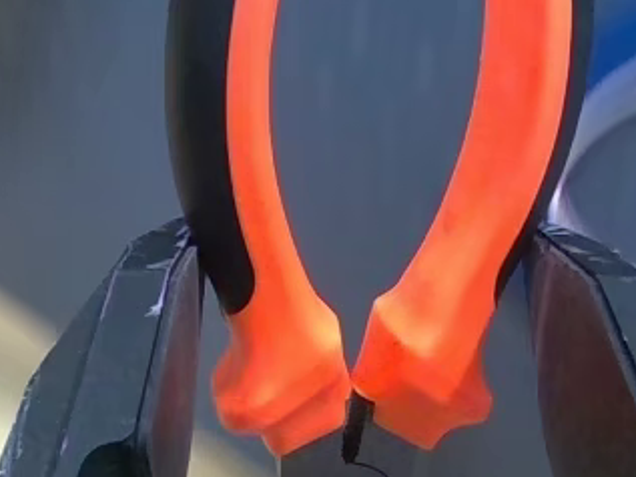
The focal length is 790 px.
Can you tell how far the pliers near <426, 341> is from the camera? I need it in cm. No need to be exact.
I'd say 13 centimeters.

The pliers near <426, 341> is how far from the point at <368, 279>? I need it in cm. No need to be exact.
I get 16 centimeters.

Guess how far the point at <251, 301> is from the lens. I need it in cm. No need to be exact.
It's roughly 13 centimeters from the lens.

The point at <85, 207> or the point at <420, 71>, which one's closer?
the point at <420, 71>

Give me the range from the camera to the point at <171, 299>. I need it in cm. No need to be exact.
Maybe 11 centimeters.

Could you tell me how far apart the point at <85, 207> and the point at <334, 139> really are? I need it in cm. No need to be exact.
Around 12 centimeters.

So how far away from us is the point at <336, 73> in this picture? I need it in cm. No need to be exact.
26 centimeters or so.

